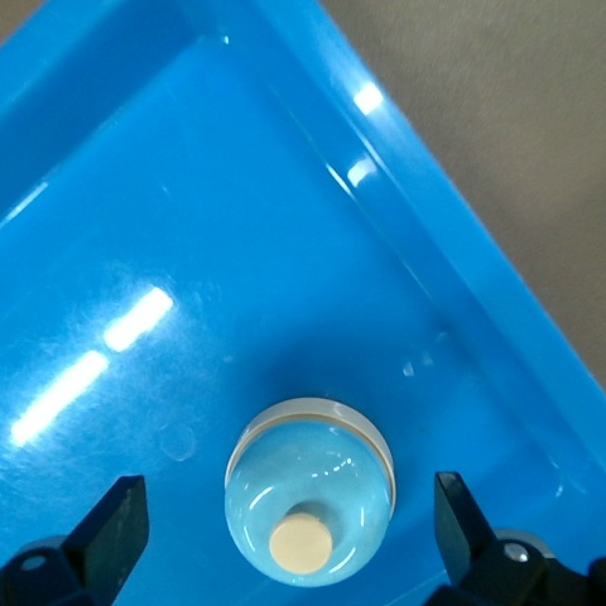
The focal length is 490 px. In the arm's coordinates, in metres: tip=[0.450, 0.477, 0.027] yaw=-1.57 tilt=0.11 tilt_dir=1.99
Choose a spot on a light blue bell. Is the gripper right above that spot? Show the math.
Light blue bell: pixel (308, 489)
Spot straight below the gripper: (290, 482)
Error right in the picture ≈ 0.007 m
Error up in the picture ≈ 0.001 m
Picture right, in the arm's axes = (cos(yaw), sin(yaw)) = (cos(-1.57), sin(-1.57)) = (0.001, -1.000)
Picture up, in the arm's axes = (-sin(yaw), cos(yaw)) = (1.000, 0.001)
Move = error right × picture right + error up × picture up = 0.007 × (0.001, -1.000) + 0.001 × (1.000, 0.001) = (0.001, -0.007) m
Goal = tip + move = (0.450, 0.477) + (0.001, -0.007) = (0.451, 0.470) m
Length of the move = √(0.001² + (-0.007)²) = 0.007 m
Lined up (within 0.02 m)? 0.007 < 0.02, so yes
